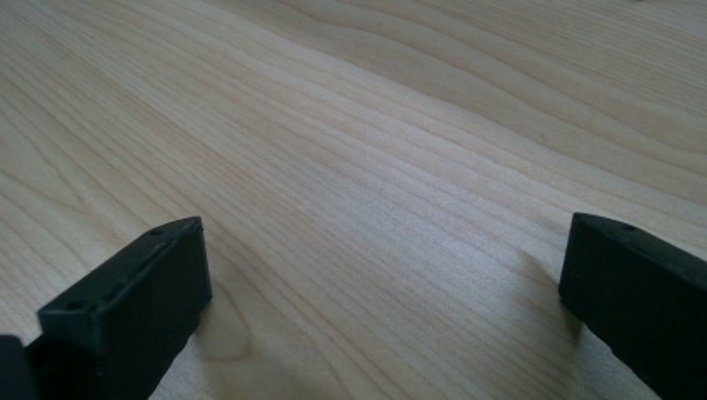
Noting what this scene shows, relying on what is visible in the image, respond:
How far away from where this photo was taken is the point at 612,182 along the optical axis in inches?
4.38

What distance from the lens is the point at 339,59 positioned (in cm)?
13.5

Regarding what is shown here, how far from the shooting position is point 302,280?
97mm

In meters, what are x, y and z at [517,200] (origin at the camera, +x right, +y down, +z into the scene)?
(0.049, 0.000, 0.109)

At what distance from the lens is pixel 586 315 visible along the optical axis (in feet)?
0.254

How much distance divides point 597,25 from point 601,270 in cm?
12.1

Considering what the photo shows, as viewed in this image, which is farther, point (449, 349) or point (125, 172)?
point (125, 172)

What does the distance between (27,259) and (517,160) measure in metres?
0.146

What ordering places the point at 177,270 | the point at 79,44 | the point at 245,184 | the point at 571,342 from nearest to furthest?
the point at 177,270 → the point at 571,342 → the point at 245,184 → the point at 79,44

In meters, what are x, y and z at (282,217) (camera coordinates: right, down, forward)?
(-0.020, 0.005, 0.106)

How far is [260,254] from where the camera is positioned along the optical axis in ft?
0.330

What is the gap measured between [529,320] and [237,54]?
5.17 inches

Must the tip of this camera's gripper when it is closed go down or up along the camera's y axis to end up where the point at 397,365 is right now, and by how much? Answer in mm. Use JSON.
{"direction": "down", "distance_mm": 34}

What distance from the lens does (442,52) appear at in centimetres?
13.7

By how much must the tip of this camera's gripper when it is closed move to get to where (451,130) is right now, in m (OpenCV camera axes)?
(0.024, -0.029, 0.008)

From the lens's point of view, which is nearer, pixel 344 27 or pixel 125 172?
pixel 125 172

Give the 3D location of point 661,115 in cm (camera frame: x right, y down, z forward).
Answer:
(10.6, -2.9, 12.3)

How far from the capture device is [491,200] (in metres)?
0.109

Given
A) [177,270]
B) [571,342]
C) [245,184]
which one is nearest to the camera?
[177,270]

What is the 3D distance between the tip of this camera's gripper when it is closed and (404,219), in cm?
0.9

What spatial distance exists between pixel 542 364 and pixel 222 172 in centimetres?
10.3

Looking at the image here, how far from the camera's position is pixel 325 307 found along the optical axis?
9.4cm

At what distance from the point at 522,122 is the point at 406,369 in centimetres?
8.8

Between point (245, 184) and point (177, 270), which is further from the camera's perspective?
point (245, 184)

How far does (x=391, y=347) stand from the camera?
0.090m

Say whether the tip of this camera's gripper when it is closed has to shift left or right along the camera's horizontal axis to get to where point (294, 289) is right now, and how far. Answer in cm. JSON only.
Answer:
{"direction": "left", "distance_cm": 2.4}
